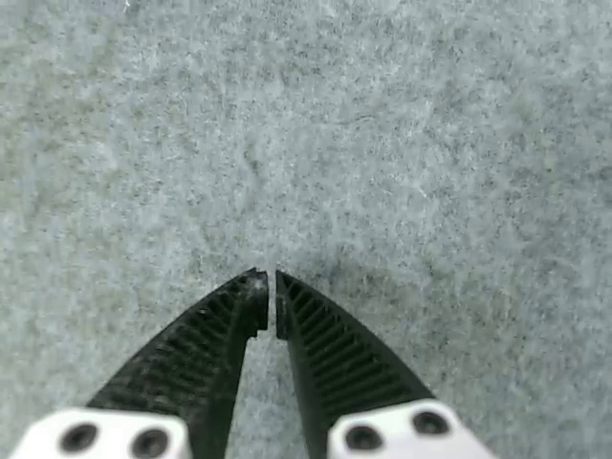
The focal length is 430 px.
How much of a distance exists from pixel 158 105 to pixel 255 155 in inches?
1.48

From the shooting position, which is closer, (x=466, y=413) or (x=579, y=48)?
(x=466, y=413)

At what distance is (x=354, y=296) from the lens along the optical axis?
0.14 m

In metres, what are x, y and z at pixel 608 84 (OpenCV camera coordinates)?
(0.115, -0.052, 0.161)

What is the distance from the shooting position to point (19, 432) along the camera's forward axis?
131 millimetres

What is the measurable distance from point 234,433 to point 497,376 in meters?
0.09

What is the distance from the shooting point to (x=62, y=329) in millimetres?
137

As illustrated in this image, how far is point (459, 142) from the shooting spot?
0.15 meters

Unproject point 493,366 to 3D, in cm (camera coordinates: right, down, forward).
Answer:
(6.2, 4.6, 14.0)

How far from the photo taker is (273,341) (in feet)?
0.46

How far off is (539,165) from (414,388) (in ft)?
0.34

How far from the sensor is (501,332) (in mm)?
142

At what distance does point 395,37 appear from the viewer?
6.36 inches

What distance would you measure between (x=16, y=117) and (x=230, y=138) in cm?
7.2

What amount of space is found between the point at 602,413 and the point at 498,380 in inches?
1.38

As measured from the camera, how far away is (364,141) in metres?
0.15

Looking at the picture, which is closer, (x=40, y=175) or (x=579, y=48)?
(x=40, y=175)

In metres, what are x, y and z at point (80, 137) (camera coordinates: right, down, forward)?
(-0.074, -0.029, 0.146)

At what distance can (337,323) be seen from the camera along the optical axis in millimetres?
107

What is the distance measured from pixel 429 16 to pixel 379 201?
0.245 ft
